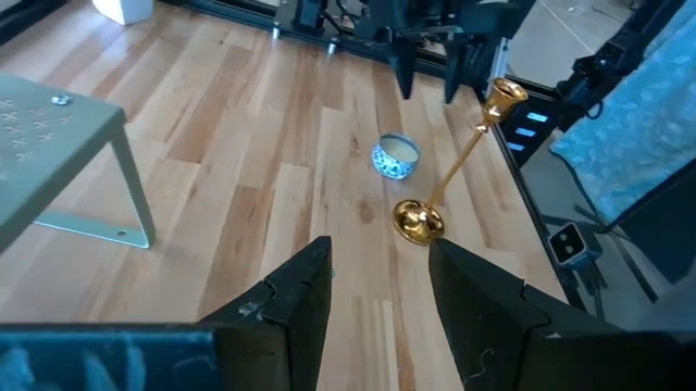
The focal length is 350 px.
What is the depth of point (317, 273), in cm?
8.0
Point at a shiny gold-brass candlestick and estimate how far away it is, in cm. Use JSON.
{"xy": [419, 223], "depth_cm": 42.2}
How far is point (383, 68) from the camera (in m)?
0.700
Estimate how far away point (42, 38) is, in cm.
47.0
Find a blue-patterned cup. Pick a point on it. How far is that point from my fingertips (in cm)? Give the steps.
Where the fingertips would meet: pixel (382, 260), depth ~ 11.0 cm
Blue-patterned cup: pixel (395, 151), depth ~ 47.6 cm
Ahead = object depth - fingertip depth = 47.6 - 11.0 = 36.6 cm
Right of the fingertips ~ 5.1 cm
Down from the fingertips ~ -8.3 cm
Straight-line distance = sqrt(ahead**2 + right**2 + down**2) = sqrt(36.6**2 + 5.1**2 + (-8.3)**2) = 37.9 cm
